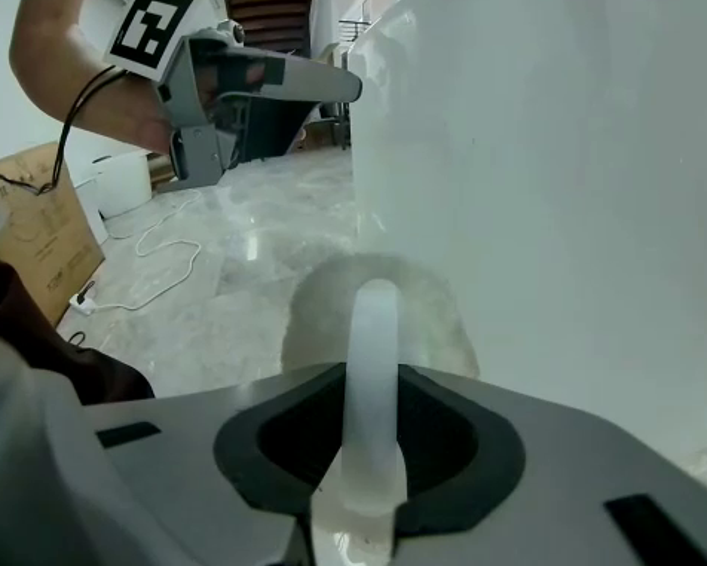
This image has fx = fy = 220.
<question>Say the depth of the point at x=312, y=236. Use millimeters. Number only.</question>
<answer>811</answer>
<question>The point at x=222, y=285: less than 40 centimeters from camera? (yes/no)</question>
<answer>No.</answer>
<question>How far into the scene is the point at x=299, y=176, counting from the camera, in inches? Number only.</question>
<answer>58.3</answer>
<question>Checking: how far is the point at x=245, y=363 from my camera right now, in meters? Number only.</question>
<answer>0.444</answer>
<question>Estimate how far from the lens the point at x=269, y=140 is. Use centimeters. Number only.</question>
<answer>16.6</answer>
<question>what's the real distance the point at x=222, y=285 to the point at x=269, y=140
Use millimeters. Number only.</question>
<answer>582</answer>
